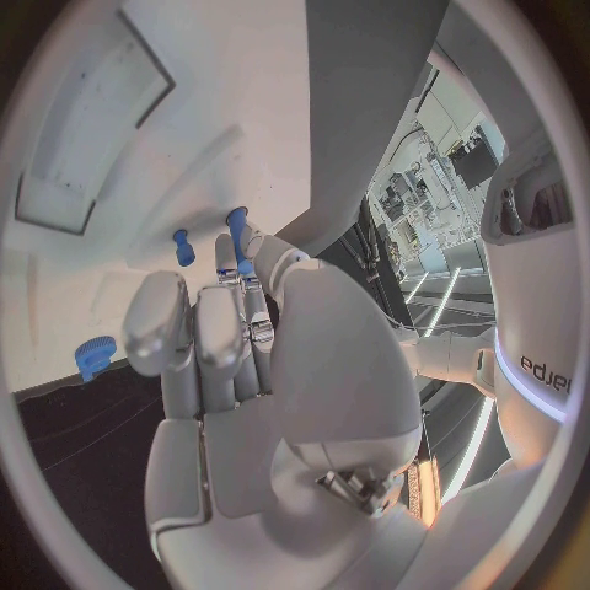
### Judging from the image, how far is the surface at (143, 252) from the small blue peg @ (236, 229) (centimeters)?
Roughly 7.6 centimeters.

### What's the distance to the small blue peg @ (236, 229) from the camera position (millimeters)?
I'd estimate 124 millimeters.

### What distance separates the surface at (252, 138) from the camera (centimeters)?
It's roughly 8.7 centimeters from the lens.

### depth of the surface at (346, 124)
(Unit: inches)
It's 4.7 inches away.

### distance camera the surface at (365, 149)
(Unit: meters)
About 0.176 meters.

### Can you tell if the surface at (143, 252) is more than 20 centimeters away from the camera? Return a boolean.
False

